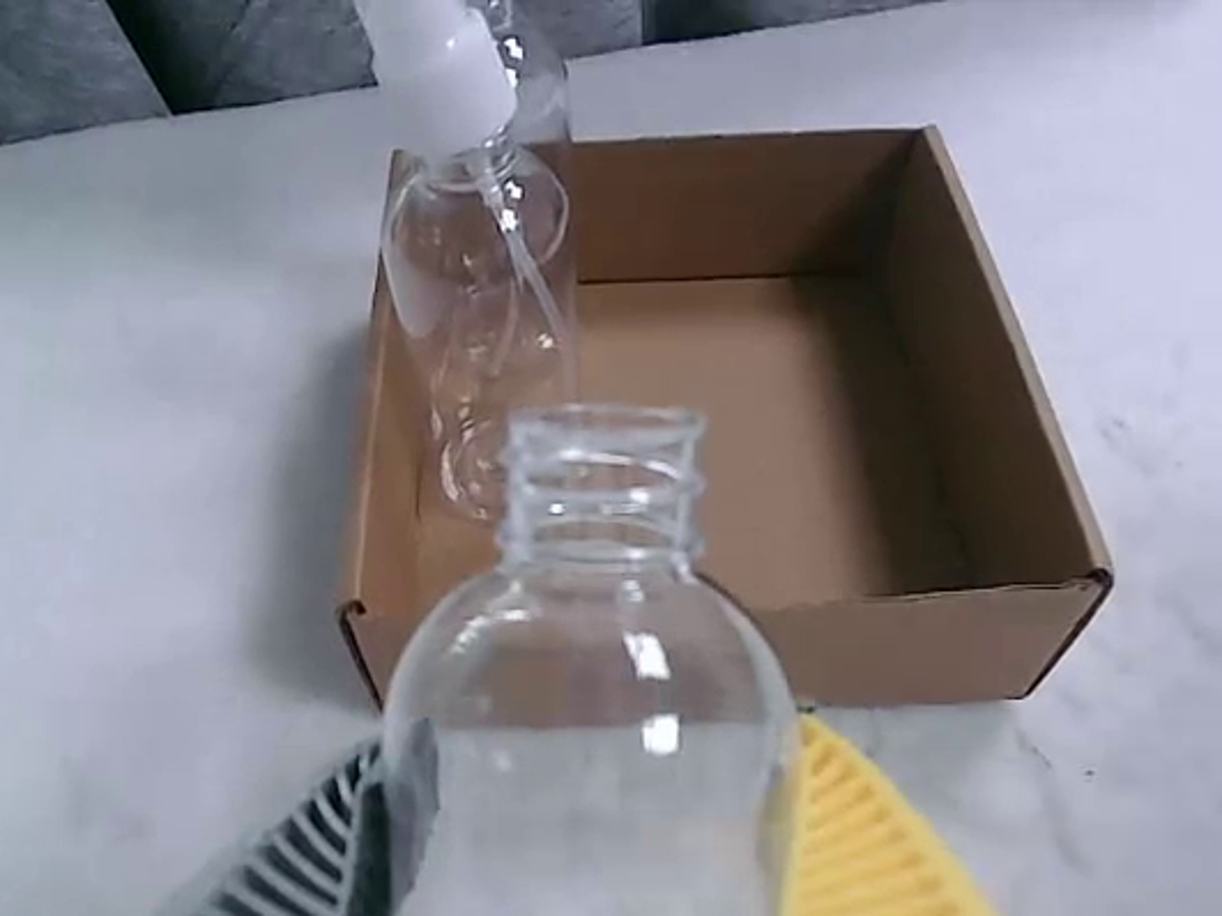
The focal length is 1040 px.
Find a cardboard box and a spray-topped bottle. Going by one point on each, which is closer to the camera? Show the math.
Cardboard box: at (792, 286), depth ≈ 32.4 cm
Spray-topped bottle: at (475, 235), depth ≈ 22.4 cm
Comparison: 22.4 < 32.4
Answer: spray-topped bottle
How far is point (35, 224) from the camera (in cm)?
34.8
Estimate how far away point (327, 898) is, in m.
0.096
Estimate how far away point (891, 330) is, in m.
0.311
